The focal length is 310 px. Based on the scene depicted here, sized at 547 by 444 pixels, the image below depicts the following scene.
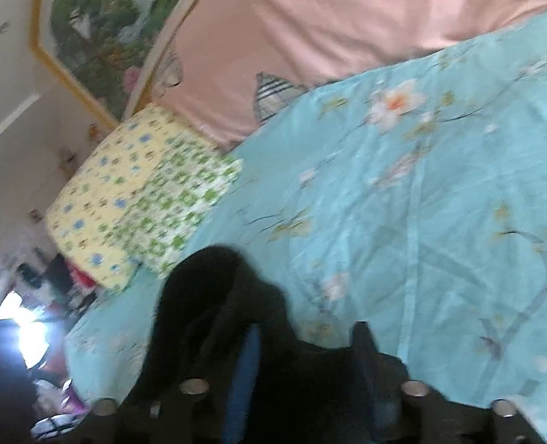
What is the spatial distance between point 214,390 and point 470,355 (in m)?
0.117

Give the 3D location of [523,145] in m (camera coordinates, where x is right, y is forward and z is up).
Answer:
(0.182, 0.167, 0.063)

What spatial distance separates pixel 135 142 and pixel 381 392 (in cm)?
90.7

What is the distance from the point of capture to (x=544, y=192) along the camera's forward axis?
0.439 feet

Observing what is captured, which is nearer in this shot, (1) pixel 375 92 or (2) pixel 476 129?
(2) pixel 476 129

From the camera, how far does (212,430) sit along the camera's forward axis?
0.063 m

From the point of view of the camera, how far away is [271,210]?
1.524 feet

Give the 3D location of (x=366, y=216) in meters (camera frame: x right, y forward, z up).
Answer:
(0.089, 0.288, 0.007)

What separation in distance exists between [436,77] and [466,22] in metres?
0.133

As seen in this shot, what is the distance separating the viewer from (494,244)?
0.146m

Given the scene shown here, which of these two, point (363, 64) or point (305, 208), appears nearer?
point (305, 208)

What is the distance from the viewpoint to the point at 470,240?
0.164m

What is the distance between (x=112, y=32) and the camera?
3.263 feet

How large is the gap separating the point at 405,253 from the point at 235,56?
575 mm

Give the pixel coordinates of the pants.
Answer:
(217, 299)

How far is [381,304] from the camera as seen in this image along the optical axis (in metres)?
0.192

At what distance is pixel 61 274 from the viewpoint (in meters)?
2.417

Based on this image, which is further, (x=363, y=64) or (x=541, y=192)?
(x=363, y=64)
